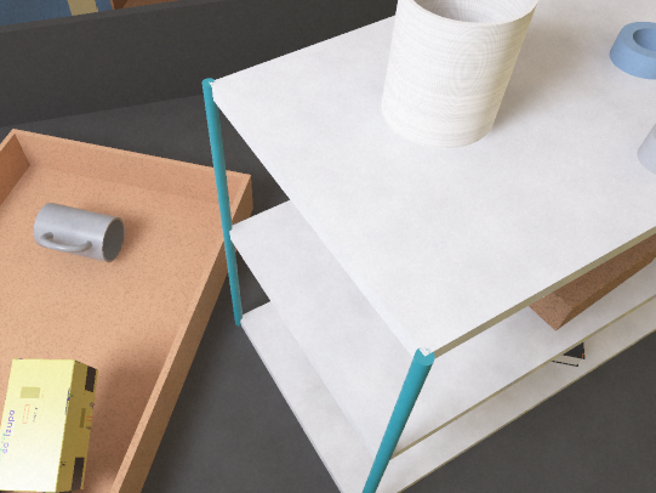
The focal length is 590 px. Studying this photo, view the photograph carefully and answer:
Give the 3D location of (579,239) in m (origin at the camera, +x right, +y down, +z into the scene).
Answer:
(0.160, -0.005, 0.397)

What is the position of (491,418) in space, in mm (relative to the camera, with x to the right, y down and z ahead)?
(191, 203, 726)

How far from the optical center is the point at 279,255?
2.008 ft

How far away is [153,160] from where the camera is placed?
2.843ft

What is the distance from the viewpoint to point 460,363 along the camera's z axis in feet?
1.811

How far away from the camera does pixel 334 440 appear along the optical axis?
0.695 metres

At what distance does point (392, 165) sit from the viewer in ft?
1.406

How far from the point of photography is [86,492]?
25.56 inches

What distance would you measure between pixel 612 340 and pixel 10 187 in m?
0.907

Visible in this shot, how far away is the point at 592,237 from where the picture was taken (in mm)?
399

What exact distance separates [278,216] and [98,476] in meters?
0.365

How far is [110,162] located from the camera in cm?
89.1

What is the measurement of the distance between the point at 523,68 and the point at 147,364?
55.2 cm

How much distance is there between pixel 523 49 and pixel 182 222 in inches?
21.75

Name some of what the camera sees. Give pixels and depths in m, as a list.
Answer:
- mug [451, 57]: 0.381 m
- box [45, 426]: 0.558 m
